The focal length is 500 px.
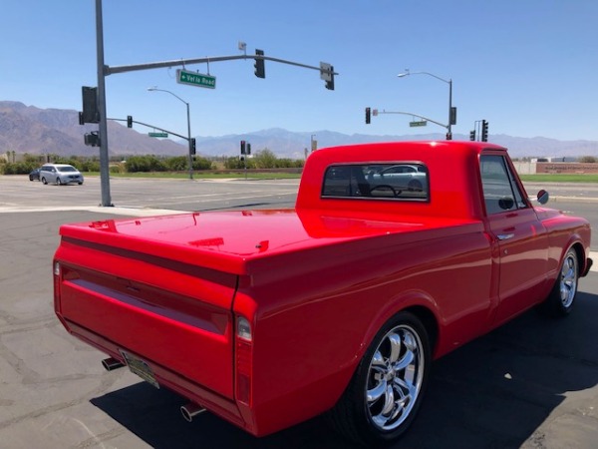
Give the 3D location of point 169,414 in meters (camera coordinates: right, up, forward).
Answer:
(-0.84, -1.24, 3.24)

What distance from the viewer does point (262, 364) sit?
81.0 inches

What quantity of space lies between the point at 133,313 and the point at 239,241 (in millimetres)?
694

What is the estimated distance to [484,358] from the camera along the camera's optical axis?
4.14m

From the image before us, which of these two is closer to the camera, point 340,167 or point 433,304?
point 433,304

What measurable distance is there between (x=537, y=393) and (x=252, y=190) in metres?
27.9

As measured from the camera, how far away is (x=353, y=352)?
244 centimetres

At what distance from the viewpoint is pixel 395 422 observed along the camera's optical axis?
9.56 ft

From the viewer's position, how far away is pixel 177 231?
9.71 feet

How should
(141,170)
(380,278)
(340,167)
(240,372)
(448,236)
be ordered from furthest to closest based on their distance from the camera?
(141,170) > (340,167) > (448,236) > (380,278) > (240,372)

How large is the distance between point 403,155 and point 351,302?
2.05 m

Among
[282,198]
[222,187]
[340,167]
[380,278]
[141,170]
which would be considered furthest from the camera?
[141,170]

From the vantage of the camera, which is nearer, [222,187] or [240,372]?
[240,372]

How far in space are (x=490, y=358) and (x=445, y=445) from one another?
149 centimetres

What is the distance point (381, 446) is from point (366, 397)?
38 cm

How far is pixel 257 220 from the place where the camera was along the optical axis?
3727 mm

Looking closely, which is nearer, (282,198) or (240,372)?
(240,372)

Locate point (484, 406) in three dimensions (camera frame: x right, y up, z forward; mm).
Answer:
(1245, -1218, 3322)

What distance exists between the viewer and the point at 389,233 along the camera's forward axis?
107 inches

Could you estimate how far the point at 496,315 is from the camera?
376cm

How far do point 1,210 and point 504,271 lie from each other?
695 inches

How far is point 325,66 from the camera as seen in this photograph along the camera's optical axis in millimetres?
25844

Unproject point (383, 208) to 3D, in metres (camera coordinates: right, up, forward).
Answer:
(0.71, 0.14, 4.18)
